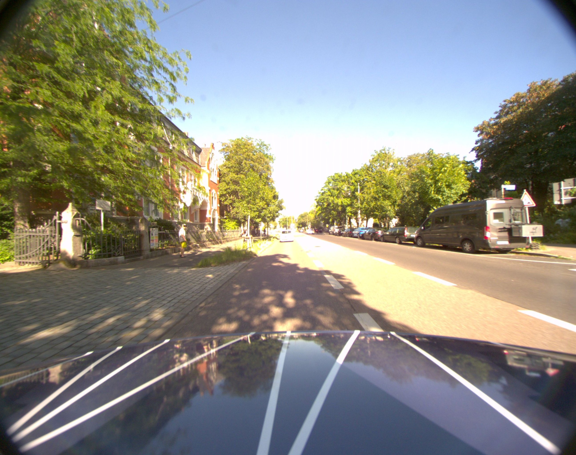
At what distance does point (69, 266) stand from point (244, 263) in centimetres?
628

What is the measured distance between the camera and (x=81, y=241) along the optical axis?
798 centimetres

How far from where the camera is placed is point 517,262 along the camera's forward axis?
7.73m

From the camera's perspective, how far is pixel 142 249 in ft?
31.2

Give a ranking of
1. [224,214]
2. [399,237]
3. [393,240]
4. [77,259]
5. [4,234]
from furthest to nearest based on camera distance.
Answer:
[224,214] → [393,240] → [399,237] → [4,234] → [77,259]

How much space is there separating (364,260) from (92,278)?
32.7 ft

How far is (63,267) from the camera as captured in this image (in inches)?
280

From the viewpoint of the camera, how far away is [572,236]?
11.1 meters

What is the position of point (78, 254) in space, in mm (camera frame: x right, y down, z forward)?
(-7913, 928, 7580)

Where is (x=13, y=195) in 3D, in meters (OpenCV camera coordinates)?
(-11.19, -1.40, 8.21)

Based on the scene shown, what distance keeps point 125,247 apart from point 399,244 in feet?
56.8

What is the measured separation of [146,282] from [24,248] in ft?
18.2

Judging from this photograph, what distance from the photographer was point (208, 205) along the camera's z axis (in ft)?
96.7

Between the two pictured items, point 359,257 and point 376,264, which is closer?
point 376,264

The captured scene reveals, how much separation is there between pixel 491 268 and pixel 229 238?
21429 mm

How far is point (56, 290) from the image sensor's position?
17.6 ft

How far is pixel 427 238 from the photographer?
13408mm

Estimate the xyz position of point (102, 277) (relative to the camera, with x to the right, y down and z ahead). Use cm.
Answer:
(-621, 158, 674)

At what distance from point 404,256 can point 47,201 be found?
59.6ft

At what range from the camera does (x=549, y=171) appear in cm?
2285

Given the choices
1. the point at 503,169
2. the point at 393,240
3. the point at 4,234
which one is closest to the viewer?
the point at 4,234

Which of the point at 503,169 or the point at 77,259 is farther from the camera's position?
the point at 503,169
